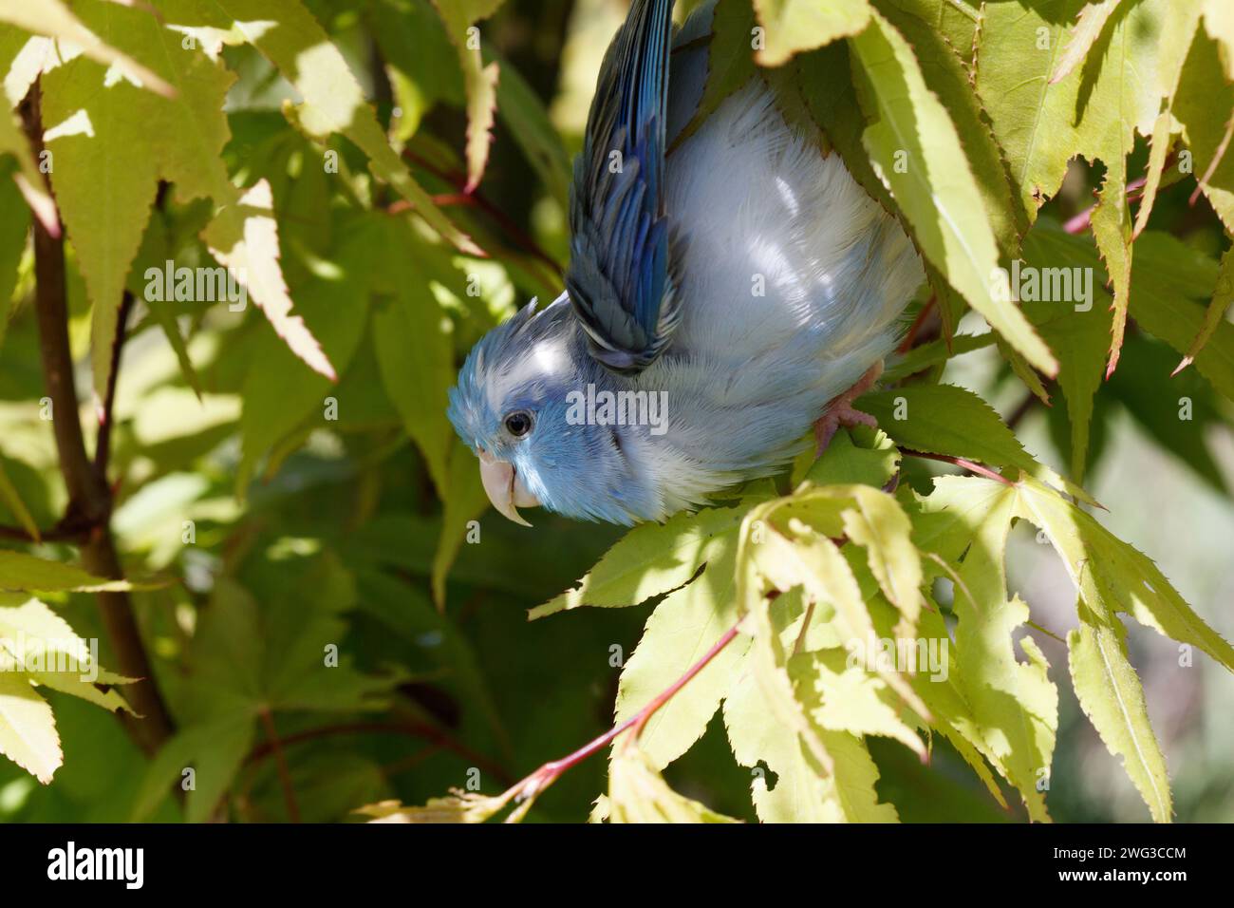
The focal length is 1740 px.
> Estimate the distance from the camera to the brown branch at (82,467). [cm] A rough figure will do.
27 cm
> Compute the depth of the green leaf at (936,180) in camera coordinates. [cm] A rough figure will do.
19 cm
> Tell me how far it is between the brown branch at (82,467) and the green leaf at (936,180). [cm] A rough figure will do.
15 cm
